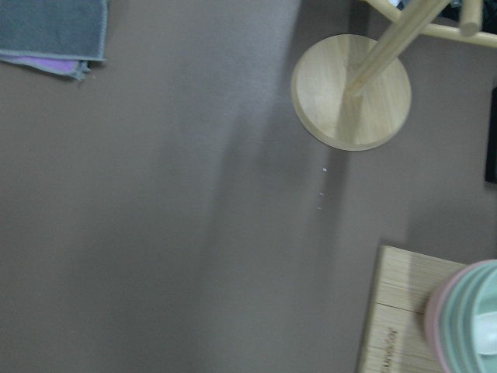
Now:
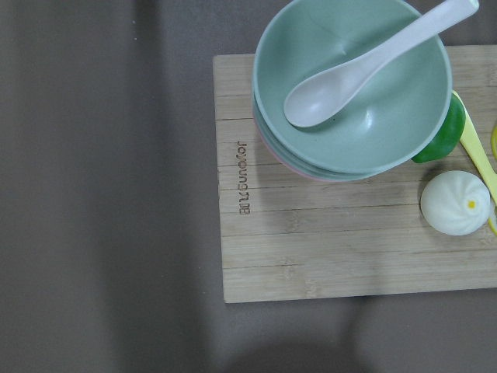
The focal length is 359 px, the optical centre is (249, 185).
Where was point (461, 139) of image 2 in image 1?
out of view
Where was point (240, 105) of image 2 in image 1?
[399, 295]
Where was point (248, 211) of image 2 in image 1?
out of view
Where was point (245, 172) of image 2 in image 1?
[390, 357]
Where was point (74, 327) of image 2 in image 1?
out of view
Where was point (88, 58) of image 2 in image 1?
[279, 213]
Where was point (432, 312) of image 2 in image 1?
out of view
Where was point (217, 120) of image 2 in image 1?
[377, 303]
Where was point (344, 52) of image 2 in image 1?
out of view
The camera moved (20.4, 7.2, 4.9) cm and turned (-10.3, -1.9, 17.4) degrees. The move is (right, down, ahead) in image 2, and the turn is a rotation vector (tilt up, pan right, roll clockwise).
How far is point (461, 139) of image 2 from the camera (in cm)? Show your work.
Match in image 1: out of view, so can't triangulate
Depth ≈ 34.7 cm
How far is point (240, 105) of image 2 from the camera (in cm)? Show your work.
Match in image 1: (399, 295)
Lens distortion: small
Corrected for the turn = (399, 295) rotated by (10.3, 1.9, -17.4) degrees = (425, 179)
Parallax in x = 425 - 240 = 185 px
Pixels from centre = 425 - 249 = 176 px
Depth = (focal length × move right - pixels from centre × move ahead) / parallax = (359 × 20.4 - 176 × 4.9) / 185 = (7323.6 - 862.4) / 185 = 6461.2 / 185 = 34.9 cm
